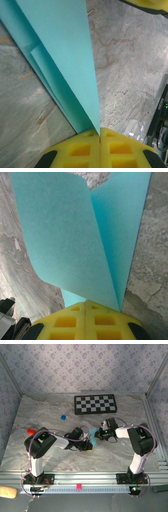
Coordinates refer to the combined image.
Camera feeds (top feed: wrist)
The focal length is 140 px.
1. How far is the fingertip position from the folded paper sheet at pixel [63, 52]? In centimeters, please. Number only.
6.2
